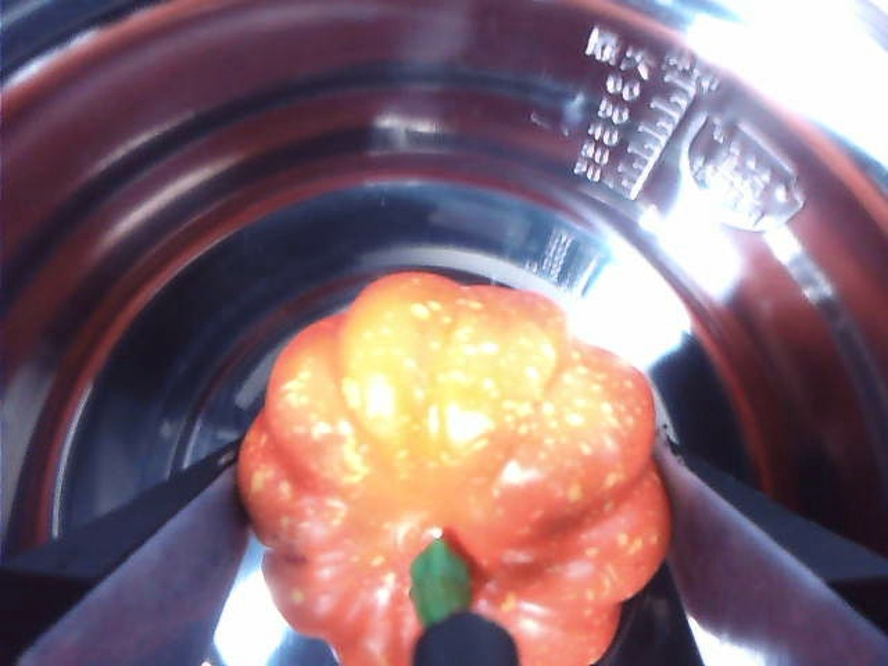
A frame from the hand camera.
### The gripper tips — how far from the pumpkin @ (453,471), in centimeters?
3.7

